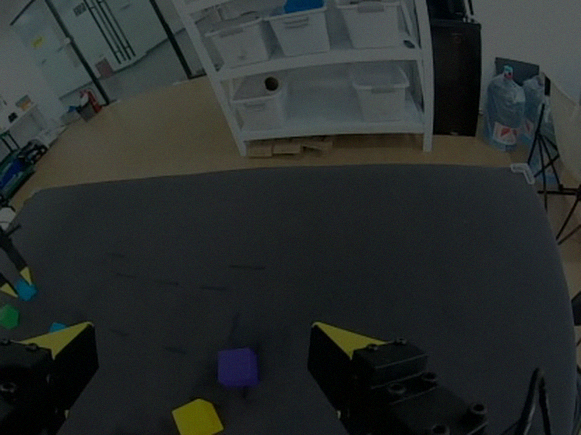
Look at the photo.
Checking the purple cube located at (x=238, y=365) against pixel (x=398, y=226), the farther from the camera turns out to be pixel (x=398, y=226).
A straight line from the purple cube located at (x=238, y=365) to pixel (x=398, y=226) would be 234 mm long.
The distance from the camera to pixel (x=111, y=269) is 380 mm.
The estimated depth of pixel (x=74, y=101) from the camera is 3390 mm.
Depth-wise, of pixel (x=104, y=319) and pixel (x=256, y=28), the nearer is pixel (x=104, y=319).
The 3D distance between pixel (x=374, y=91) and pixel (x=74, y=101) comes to 4354 mm.
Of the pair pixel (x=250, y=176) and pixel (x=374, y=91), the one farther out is pixel (x=374, y=91).
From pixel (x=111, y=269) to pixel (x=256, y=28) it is 1296 mm.
